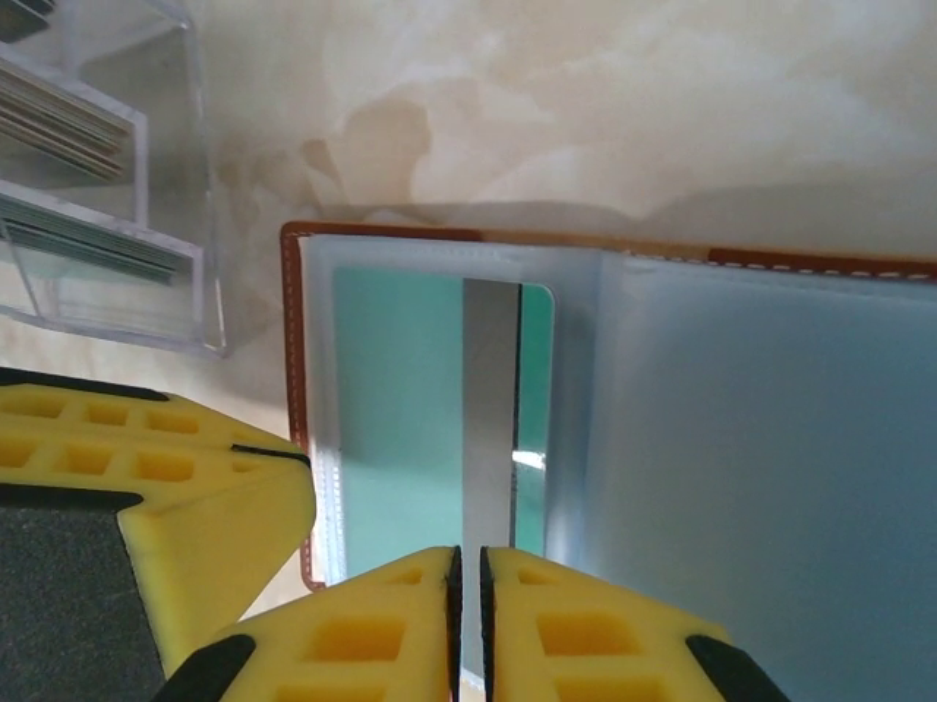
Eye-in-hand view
I need the distance between the fingertips and the pale blue-grey sleeve page at (763,468). (Unit: cm) No need to be exact.
5 centimeters
